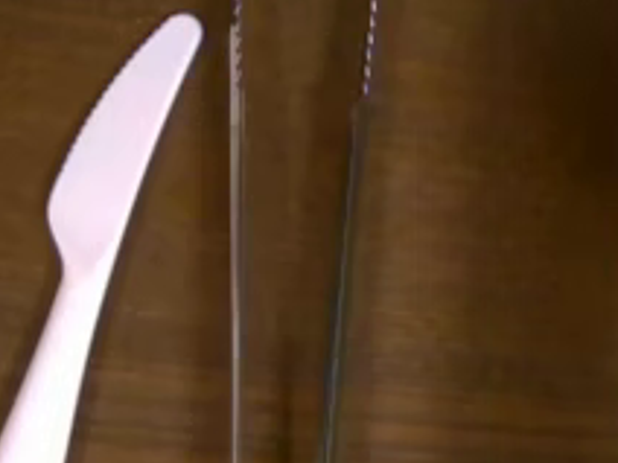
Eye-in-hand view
What's the camera's distance to the surface at x=310, y=318 in cm?
~26.4 centimetres.
Looking at this photo, what's the depth of the surface at x=295, y=275 in cm?
~26.7 centimetres.
Does the surface at x=397, y=184 fall at a range of less than 12 centimetres from the camera? True or false?
False.
How far is the surface at x=91, y=80 from where the picture was taken in cm?
~27.7 centimetres.
camera to the surface at x=432, y=409 distance pls
Use cm.
~26.0 centimetres.
What's the distance to the surface at x=552, y=219 from the camera position in cm?
~27.4 centimetres.
is the camera less than 70 centimetres away from the surface at x=511, y=50
True or false?
True.
